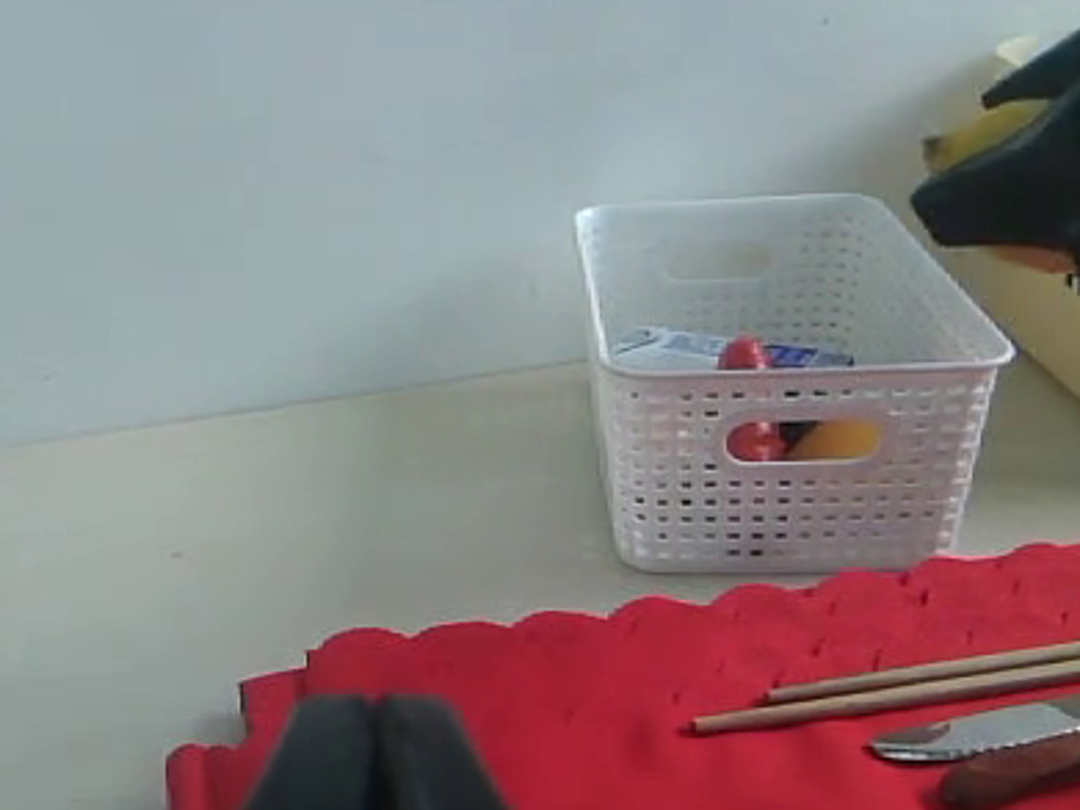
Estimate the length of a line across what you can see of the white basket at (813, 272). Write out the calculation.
Physical size ≈ 14.4 cm
Edges: (594, 394), (994, 374)
Size in pixels = √((994 − 594)² + (394 − 374)²) = 400 px
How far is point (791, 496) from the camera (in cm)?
53.1
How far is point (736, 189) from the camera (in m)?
0.76
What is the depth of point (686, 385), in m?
0.51
